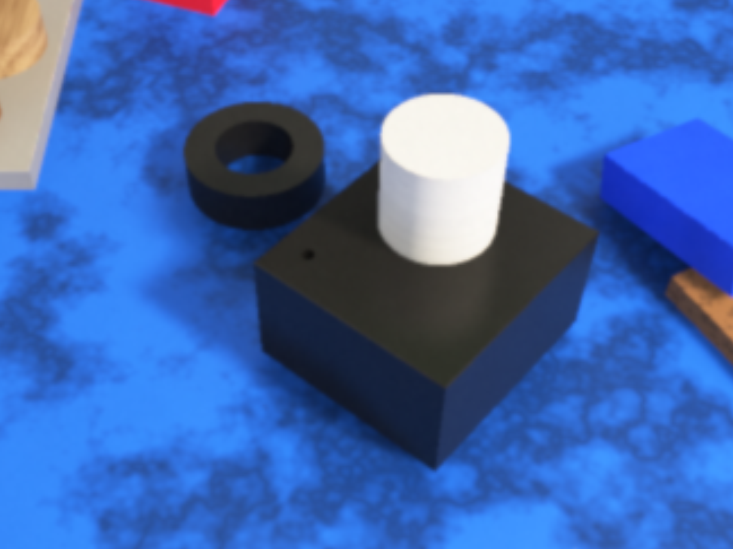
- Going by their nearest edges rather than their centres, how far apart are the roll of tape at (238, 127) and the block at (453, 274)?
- ~34 millimetres
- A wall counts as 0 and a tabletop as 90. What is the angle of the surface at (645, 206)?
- ~0°
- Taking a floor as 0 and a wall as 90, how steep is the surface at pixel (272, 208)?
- ~90°
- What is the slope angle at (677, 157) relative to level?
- ~10°
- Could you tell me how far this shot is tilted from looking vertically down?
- ~42°
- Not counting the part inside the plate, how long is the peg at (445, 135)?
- ~38 millimetres
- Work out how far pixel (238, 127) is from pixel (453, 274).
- ~139 millimetres
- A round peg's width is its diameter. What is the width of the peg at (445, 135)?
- ~40 millimetres
